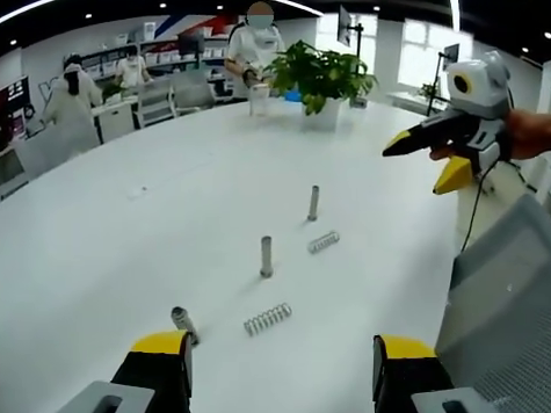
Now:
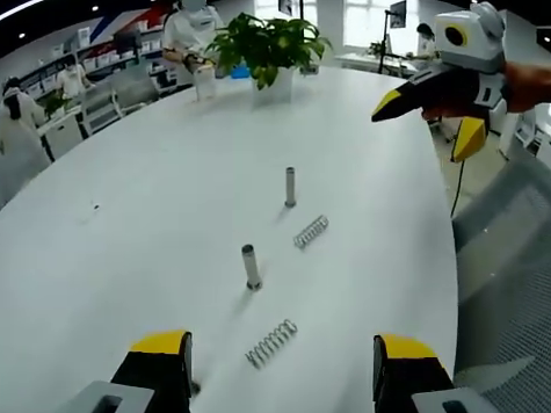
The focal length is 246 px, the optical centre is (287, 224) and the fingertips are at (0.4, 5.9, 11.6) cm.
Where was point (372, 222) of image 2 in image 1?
[379, 244]
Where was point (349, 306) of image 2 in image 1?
[341, 305]
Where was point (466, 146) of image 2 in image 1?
[448, 180]
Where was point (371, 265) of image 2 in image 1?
[369, 278]
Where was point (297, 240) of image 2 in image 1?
[310, 246]
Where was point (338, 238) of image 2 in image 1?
[346, 251]
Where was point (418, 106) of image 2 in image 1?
[425, 146]
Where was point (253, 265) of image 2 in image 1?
[268, 255]
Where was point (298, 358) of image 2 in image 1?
[287, 335]
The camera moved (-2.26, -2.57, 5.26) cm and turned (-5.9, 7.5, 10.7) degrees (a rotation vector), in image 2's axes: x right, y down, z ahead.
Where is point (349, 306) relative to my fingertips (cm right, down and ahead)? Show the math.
Match in image 1: (341, 305)
Lens distortion: small
Corrected for the turn = (341, 305) rotated by (5.9, -7.5, -10.7) degrees = (318, 269)
Shift in y = 269 − 306 = -37 px
Pixels from centre = 269 − 224 = 45 px
Depth = (focal length × move down − pixels from centre × move ahead) ÷ shift = (246 × (-2.57) − 45 × 5.26) ÷ (-37) = (-632.22 − 236.7) ÷ (-37) = -868.92 ÷ (-37) = 23.5 cm
Right of the camera ≈ 6.4 cm
Down from the camera ≈ 8.4 cm
Offset = (right, down, depth) − fingertips = (6.4, 8.4, 23.5) − (0.4, 5.9, 11.6) = (6.0, 2.5, 11.9) cm
Between the fingers? no
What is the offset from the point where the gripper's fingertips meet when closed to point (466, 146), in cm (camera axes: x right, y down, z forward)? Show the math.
Match in image 1: (448, 180)
Lens distortion: too large to triangulate
Depth ≈ 15.0 cm
Right of the camera ≈ 14.3 cm
Down from the camera ≈ -6.2 cm
Offset = (right, down, depth) − fingertips = (14.3, -6.2, 15.0) − (0.4, 5.9, 11.6) = (13.9, -12.1, 3.4) cm
Between the fingers? no
